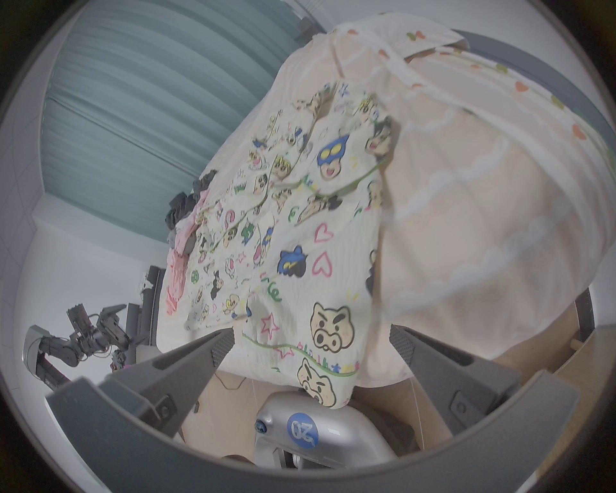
Find out if the spot at pixel [368, 140] is farther than 260mm from the camera
=> No.
Out of the spot at pixel [381, 300] and the spot at pixel [233, 129], which is closer in?
=> The spot at pixel [381, 300].
Tell me the distance from the camera to the spot at pixel [187, 331]. Measure in millimetres.
=> 394mm.
Which object lies further away from the lens, the spot at pixel [319, 186] or the spot at pixel [199, 234]?
=> The spot at pixel [199, 234].
depth from camera for the spot at pixel [294, 195]
Measure in millimetres.
=> 219mm.
